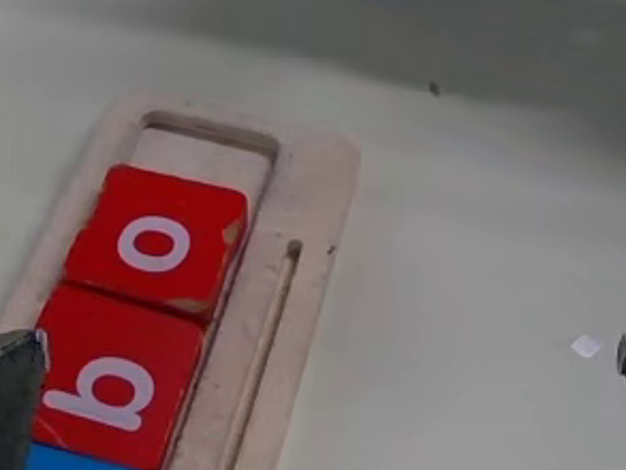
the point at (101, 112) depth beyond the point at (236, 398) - 1.6 inches.
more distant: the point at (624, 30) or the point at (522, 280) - The point at (624, 30).
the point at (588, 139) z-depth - 8.2 inches.
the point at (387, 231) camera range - 7.3 inches.
